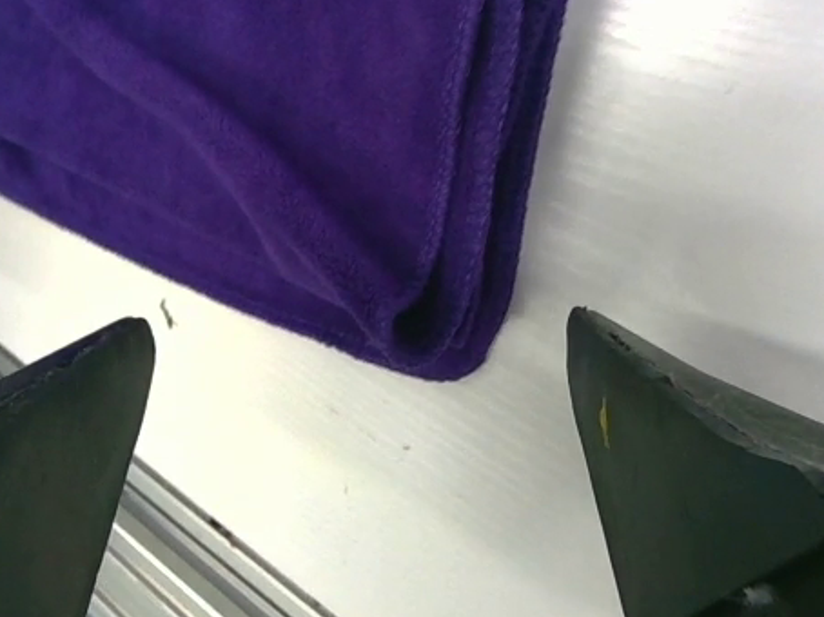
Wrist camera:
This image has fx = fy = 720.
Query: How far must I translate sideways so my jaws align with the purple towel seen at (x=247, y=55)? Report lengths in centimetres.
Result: left 3.5
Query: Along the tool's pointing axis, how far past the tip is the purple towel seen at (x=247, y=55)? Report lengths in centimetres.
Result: 9.9
